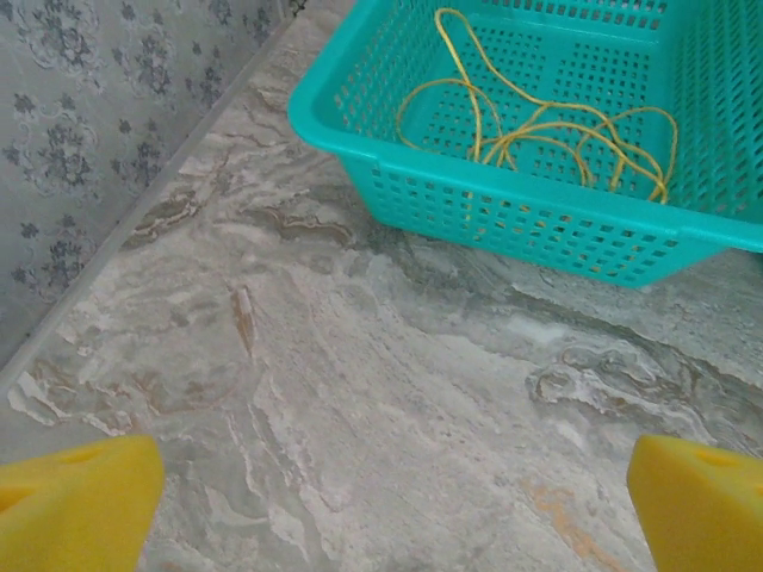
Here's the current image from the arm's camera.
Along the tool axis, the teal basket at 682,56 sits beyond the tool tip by 36.8 cm.
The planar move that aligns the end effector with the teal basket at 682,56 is 24.2 cm right and 7.9 cm up.
